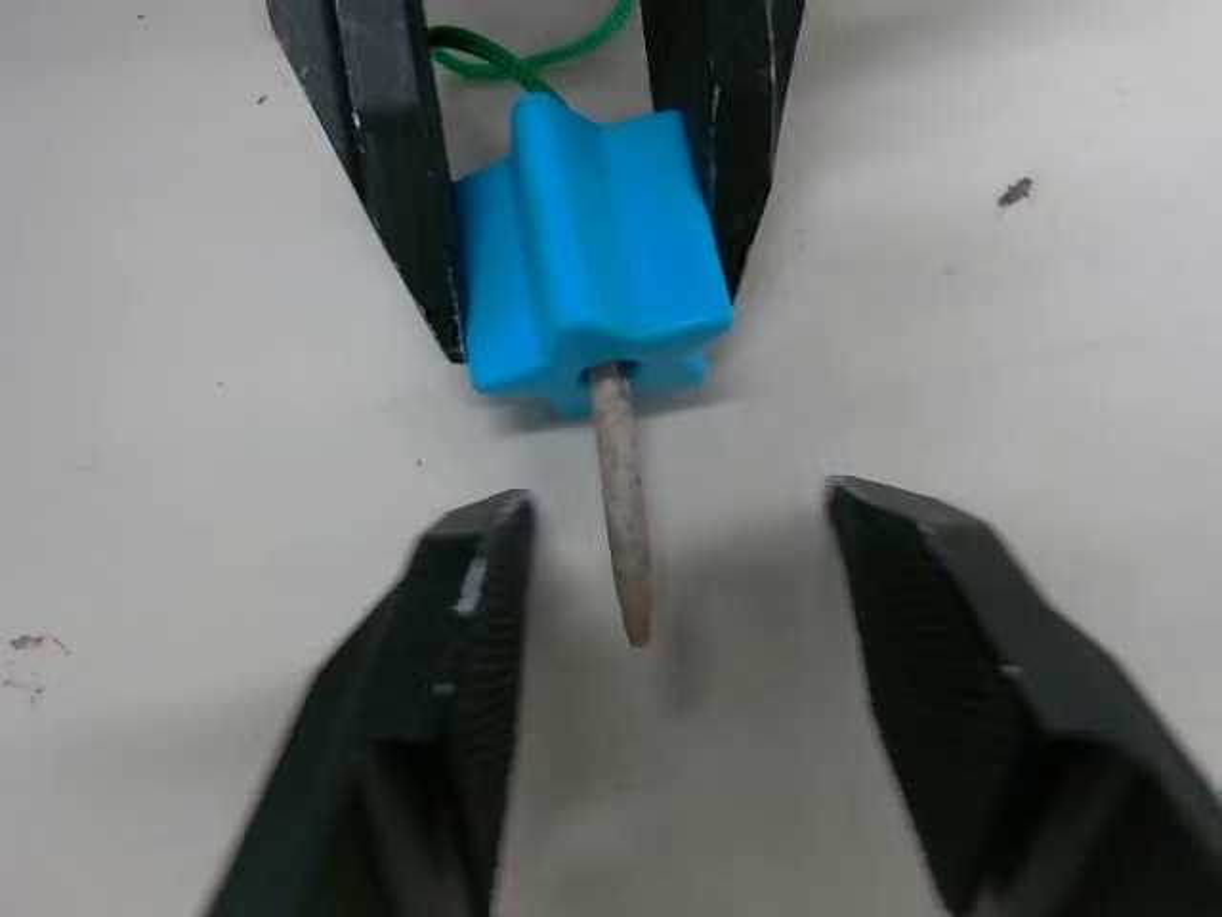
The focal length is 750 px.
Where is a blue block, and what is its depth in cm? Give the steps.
Pixel: (587, 230)
Opposite edges: (464, 260), (714, 245)
Apparent size = √((714 − 464)² + (260 − 245)²) = 250 px
Real size ≈ 3.2 cm
Depth = focal length × real size ÷ apparent size = 750 × 3.2 ÷ 250 = 9.6 cm
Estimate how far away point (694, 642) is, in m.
0.097
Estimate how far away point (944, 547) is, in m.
0.075
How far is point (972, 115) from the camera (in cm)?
12.0
